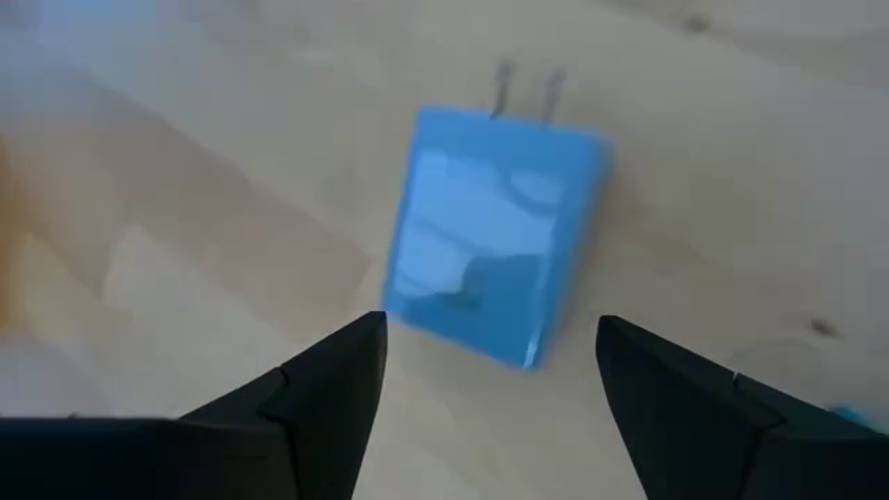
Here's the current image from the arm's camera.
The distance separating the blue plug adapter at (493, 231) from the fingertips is 2.5 centimeters.
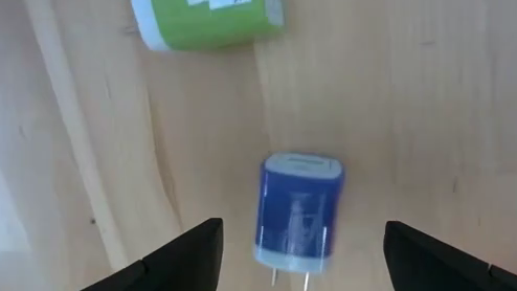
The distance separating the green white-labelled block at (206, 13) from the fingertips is 7.1 centimeters.
